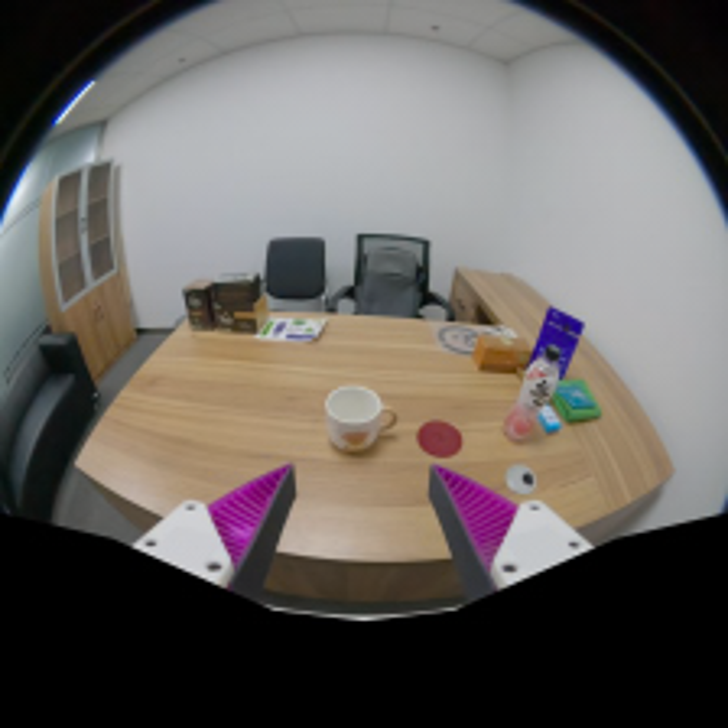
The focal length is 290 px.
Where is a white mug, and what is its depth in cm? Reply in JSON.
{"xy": [355, 424], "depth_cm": 42.9}
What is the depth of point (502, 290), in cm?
129.6
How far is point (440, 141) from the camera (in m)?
1.37
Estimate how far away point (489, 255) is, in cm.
178.7
